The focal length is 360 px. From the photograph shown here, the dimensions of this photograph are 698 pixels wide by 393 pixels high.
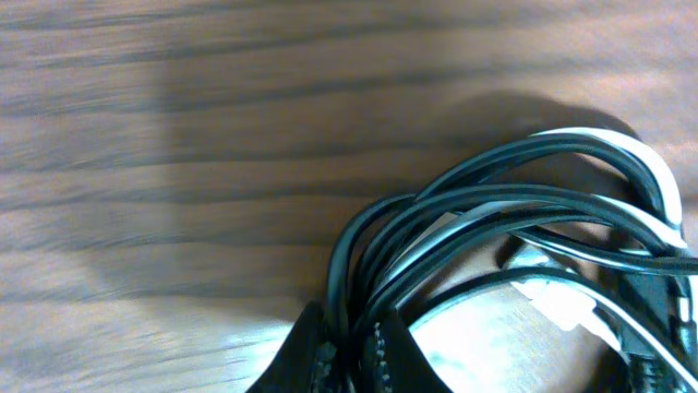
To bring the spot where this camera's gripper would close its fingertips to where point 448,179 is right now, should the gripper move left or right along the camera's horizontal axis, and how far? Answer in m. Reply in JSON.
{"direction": "right", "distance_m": 0.025}

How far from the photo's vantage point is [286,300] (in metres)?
0.096

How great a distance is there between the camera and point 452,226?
0.088 meters

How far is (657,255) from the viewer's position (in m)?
0.089

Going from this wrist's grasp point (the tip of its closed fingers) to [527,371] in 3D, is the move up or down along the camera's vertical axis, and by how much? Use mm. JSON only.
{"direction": "down", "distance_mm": 18}

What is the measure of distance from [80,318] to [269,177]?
0.064 m

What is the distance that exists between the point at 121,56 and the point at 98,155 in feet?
0.079

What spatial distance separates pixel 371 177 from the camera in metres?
0.090

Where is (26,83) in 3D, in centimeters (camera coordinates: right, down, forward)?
(-7.4, -2.6, 8.0)

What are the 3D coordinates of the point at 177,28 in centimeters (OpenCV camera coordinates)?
(-4.0, -3.8, 8.0)

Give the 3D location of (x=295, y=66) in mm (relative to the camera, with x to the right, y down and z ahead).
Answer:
(-13, -31, 83)

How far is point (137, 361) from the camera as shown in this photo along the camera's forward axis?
0.319 feet

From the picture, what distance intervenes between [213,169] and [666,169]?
0.376ft

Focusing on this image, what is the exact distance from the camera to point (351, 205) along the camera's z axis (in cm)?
9.2

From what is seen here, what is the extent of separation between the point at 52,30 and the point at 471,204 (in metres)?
0.104

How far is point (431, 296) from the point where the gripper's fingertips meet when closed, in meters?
0.024

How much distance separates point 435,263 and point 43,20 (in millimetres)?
105

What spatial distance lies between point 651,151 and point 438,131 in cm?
5.5

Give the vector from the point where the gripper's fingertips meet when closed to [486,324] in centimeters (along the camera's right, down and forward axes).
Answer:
(3.9, 0.2, 0.4)

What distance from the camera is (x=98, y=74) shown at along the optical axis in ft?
0.264

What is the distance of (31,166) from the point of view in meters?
0.084

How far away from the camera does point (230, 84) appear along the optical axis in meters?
0.083
